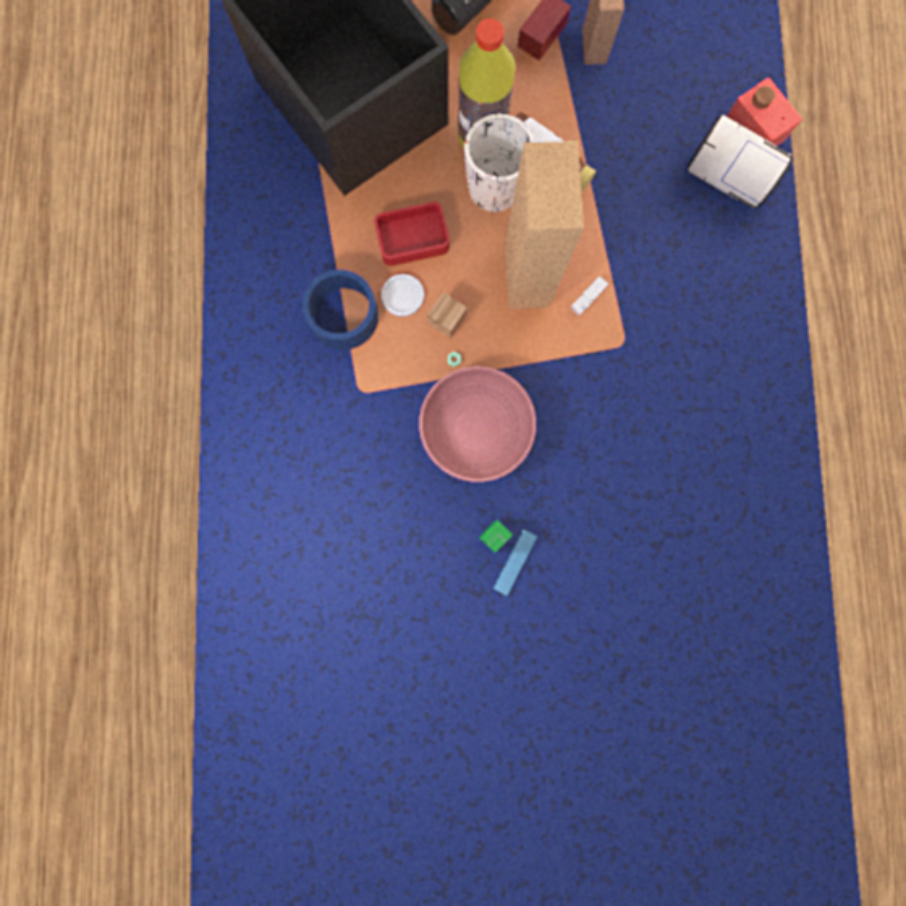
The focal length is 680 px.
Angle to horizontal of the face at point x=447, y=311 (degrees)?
~0°
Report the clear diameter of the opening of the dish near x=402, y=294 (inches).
~1.9 in
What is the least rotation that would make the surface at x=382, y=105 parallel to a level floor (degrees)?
~90°
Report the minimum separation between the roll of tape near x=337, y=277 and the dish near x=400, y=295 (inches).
~0.3 in
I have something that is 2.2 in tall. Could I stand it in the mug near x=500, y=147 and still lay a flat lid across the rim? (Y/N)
Y
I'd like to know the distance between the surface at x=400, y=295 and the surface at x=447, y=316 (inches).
~3.2 in
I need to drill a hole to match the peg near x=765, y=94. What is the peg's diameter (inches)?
~1.0 in
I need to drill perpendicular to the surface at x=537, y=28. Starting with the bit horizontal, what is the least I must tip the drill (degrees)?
~89°
